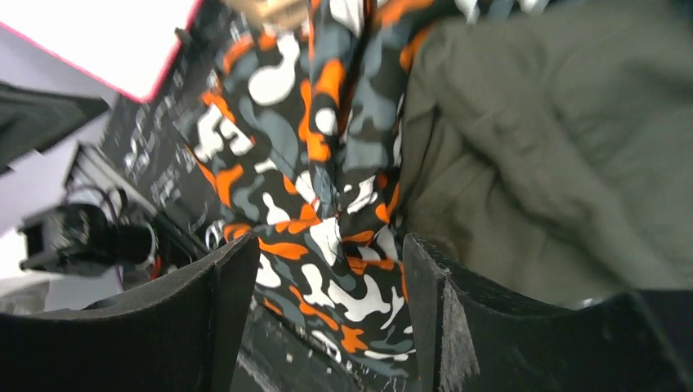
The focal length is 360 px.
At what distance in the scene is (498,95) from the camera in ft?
0.68

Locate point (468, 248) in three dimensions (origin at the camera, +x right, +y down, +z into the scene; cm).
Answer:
(9.4, 3.8, 27.4)

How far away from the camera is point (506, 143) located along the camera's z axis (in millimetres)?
214

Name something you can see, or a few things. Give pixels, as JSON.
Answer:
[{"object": "shorts", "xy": [310, 180]}]

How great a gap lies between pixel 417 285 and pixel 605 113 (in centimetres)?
14.8

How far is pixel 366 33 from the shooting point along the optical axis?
0.746 ft

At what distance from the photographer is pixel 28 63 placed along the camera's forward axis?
1.831ft

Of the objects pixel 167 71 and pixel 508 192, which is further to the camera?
pixel 167 71

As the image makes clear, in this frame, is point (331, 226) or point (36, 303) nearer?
point (331, 226)

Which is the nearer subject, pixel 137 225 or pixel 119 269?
pixel 137 225

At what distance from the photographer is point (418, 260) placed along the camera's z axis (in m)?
0.12

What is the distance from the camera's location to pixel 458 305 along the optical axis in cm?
7.7

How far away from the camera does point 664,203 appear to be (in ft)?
0.58

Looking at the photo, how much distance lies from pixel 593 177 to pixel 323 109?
0.521ft

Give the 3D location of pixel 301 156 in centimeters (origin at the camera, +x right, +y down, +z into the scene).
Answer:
(-3.5, -3.3, 27.4)

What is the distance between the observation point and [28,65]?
56.0 centimetres

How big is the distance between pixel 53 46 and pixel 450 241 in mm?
596

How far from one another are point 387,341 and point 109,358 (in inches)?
8.49
